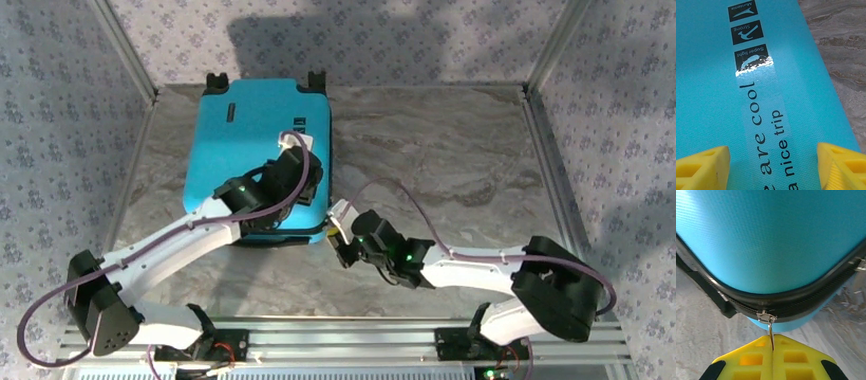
[INFO] jaw tips to the turquoise lid at column 691, row 79 forward along the gripper's axis: 53 mm
[INFO] the turquoise lid at column 691, row 79 L/R of the gripper: Left
[INFO] vertical aim offset for the turquoise lid at column 691, row 79, gripper frame: 28 mm up
